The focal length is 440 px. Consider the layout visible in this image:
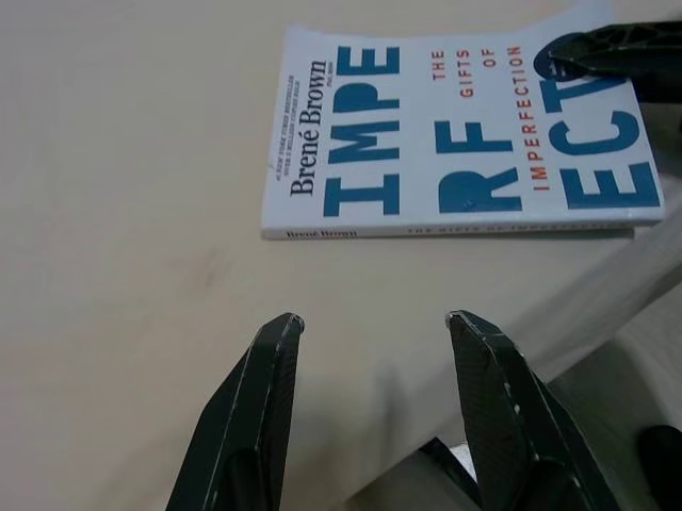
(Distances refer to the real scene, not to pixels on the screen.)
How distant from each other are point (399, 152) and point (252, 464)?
7.19 inches

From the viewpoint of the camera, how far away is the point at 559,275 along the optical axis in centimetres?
20.5

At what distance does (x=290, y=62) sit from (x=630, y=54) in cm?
18.6

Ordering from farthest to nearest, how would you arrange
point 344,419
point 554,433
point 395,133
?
point 395,133 → point 344,419 → point 554,433

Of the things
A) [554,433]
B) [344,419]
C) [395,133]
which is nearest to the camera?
[554,433]

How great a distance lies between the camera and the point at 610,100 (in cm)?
21.7

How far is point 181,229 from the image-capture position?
0.235 meters

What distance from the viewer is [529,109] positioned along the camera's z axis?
222mm

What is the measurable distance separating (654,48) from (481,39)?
85 millimetres

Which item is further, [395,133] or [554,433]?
[395,133]

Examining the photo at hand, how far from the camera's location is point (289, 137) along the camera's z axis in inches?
9.54

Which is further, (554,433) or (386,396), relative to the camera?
(386,396)

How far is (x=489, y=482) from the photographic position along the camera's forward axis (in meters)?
0.079

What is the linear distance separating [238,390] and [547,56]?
0.818 ft

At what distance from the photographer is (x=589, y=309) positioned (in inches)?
8.18

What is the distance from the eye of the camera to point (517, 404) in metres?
0.074

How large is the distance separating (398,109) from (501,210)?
8.0 cm

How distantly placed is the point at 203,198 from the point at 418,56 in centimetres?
14.7

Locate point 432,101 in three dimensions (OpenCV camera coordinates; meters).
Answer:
(0.049, -0.085, 0.234)

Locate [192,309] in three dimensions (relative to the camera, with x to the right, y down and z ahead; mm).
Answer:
(-73, 25, 214)

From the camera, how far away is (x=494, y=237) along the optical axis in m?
0.211

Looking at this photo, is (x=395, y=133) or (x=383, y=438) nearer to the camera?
(x=383, y=438)

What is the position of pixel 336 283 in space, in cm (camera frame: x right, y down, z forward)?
(-0.3, 1.2, 21.1)
